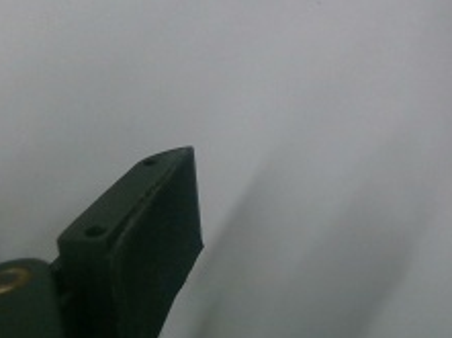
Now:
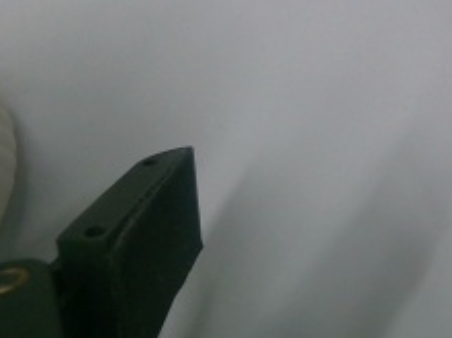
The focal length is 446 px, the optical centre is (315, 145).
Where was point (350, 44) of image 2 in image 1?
[345, 146]
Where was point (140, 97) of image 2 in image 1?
hidden
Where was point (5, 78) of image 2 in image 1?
out of view
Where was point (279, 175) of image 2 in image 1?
[270, 300]
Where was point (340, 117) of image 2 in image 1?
[335, 232]
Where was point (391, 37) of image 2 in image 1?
[388, 137]
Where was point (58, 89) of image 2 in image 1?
[35, 209]
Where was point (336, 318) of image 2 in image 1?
out of view
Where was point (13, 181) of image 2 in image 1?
out of view
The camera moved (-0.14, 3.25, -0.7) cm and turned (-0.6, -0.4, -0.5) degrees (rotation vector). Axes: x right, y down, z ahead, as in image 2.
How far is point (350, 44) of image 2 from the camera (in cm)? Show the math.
In image 1: (345, 146)
Lens distortion: small
With the camera's turn undone = (345, 146) rotated by (0.6, 0.4, 0.5) degrees = (348, 142)
Parallax in y = 142 - 44 = 98 px
Pixels from centre = 142 - 145 = -3 px
Depth = (focal length × move down - pixels from centre × move ahead) / parallax = (446 × 3.25 - (-3) × (-0.7)) / 98 = (1449.5 - 2.1) / 98 = 1447.4 / 98 = 14.8 cm
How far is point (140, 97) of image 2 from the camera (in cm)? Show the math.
In image 1: hidden, so can't triangulate
Estimated depth ≈ 13.3 cm
